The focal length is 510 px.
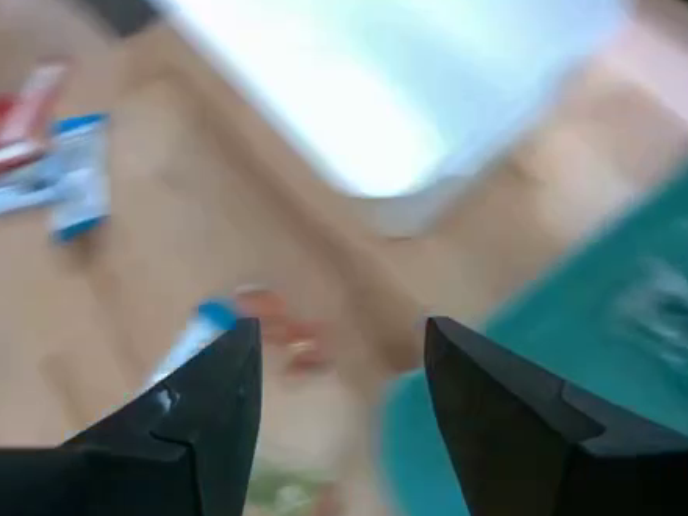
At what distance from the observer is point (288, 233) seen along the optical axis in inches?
11.19

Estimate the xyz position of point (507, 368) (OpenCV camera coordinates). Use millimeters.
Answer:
(26, 18, 83)

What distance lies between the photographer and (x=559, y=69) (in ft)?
0.857

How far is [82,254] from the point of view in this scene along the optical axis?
0.303m

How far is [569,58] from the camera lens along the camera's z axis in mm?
256

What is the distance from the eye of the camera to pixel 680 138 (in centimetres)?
26.4

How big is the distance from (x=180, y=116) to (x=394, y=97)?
0.445ft

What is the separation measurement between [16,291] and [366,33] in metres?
0.268

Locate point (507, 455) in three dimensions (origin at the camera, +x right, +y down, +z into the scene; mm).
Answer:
(24, 29, 76)

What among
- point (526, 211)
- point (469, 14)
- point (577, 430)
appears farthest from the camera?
point (469, 14)

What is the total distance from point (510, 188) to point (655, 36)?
114 mm

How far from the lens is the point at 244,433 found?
8.1 cm

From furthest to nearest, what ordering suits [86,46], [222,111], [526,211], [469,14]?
[86,46] > [222,111] > [469,14] > [526,211]

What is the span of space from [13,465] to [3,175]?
0.358m

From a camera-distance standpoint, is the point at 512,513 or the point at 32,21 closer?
the point at 512,513

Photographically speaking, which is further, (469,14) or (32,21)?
(32,21)

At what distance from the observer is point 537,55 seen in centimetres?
26.1

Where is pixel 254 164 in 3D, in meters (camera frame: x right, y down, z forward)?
(-0.054, -0.055, 0.300)

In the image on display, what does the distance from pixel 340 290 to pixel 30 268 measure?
19.8 cm

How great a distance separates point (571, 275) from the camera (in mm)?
217

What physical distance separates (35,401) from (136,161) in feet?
0.509

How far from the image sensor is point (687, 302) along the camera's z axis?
0.234 meters
